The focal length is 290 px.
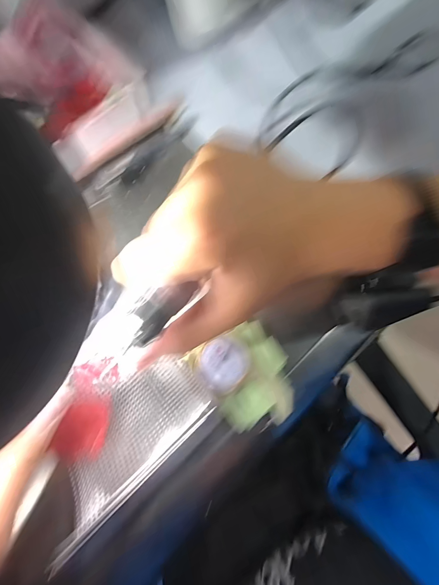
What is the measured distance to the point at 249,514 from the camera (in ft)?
0.98

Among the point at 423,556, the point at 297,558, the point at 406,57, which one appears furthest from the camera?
the point at 406,57

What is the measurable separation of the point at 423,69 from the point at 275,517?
500 millimetres

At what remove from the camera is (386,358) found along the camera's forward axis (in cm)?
45.8

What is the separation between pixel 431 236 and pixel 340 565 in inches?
9.41

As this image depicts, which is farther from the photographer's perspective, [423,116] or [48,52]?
[423,116]

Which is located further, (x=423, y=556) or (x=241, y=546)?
(x=241, y=546)

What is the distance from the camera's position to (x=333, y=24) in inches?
12.67

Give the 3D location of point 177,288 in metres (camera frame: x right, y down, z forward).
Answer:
(-0.021, -0.002, 0.139)

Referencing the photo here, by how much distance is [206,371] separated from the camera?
204 millimetres

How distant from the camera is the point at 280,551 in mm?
245

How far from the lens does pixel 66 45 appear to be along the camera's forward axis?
0.28 meters

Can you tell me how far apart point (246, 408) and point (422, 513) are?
13.4 cm

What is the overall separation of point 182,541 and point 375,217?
0.28 meters

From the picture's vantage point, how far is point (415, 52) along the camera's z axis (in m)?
0.30

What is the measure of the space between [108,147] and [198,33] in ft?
0.53

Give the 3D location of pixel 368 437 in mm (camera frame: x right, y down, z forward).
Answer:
(174, 169, 335)

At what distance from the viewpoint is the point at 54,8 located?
0.860 feet

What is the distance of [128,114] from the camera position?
10.42 inches

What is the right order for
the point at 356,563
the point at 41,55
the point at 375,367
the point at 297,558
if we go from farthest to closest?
the point at 375,367
the point at 41,55
the point at 297,558
the point at 356,563

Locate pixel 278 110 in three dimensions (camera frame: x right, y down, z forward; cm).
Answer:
(5.7, -17.5, 27.7)

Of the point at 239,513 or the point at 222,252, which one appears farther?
the point at 239,513

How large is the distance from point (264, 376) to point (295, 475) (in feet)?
0.63
